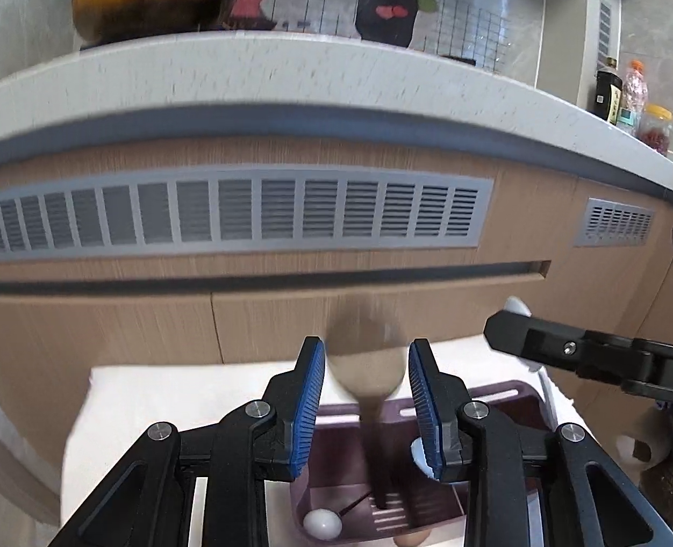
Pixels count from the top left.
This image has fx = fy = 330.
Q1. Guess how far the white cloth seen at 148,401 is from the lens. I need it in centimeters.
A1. 29.1 centimeters or so.

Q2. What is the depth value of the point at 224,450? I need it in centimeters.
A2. Approximately 6.6 centimeters.

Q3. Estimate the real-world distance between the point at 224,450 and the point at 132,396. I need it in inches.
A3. Estimated: 12.3 inches.

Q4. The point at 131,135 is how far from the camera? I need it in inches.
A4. 8.5 inches.

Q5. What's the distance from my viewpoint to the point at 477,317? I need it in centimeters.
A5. Maybe 41.0 centimeters.

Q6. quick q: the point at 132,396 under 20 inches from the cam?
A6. Yes

